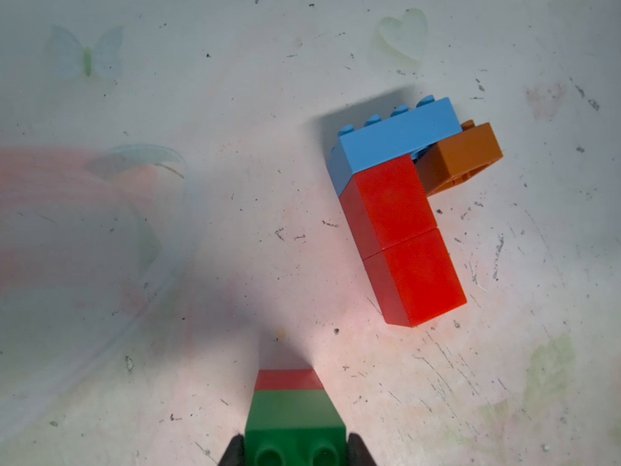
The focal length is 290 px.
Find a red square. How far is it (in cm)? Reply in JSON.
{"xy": [383, 200], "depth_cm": 14.2}
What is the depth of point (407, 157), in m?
0.14
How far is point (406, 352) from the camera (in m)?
0.17
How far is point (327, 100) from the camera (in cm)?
17.7
